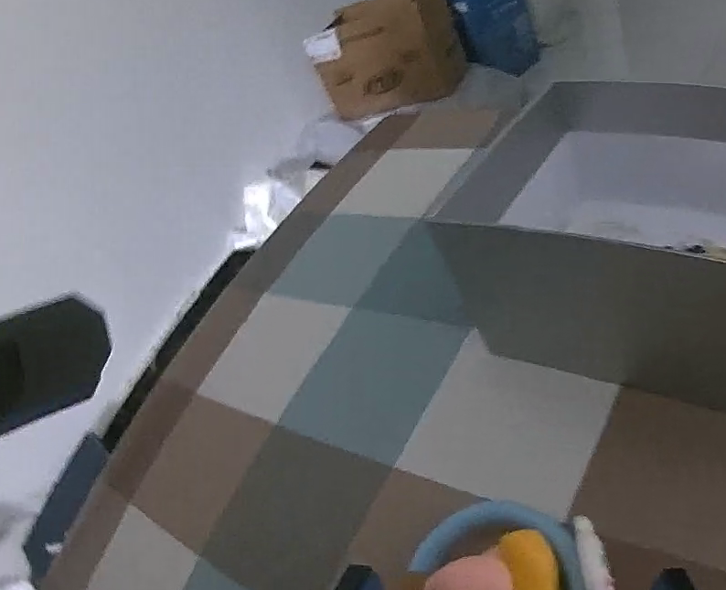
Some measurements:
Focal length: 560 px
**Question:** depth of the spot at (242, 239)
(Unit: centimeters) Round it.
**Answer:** Close to 115 centimeters.

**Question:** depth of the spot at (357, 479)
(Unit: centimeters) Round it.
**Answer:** Close to 19 centimeters.

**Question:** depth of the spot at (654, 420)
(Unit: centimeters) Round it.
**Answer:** Close to 15 centimeters.

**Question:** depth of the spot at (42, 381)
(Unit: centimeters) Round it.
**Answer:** Close to 10 centimeters.

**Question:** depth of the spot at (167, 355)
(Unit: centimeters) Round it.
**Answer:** Close to 101 centimeters.

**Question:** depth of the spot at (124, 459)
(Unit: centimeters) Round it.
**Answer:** Close to 27 centimeters.

